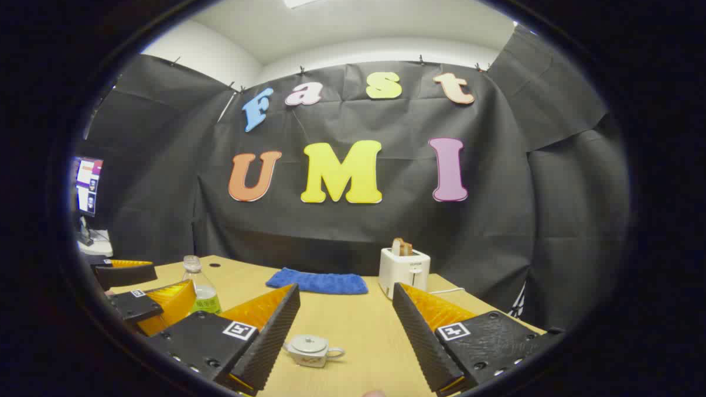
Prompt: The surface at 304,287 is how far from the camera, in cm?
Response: Around 54.9 cm

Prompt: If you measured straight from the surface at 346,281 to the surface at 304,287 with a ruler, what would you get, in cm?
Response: Around 16.4 cm

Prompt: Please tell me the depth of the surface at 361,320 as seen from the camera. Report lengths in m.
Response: Around 0.376 m

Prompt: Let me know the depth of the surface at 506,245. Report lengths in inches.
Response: Around 22.7 in

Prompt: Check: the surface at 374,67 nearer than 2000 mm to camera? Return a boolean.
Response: True

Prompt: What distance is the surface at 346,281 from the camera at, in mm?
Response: Around 632 mm

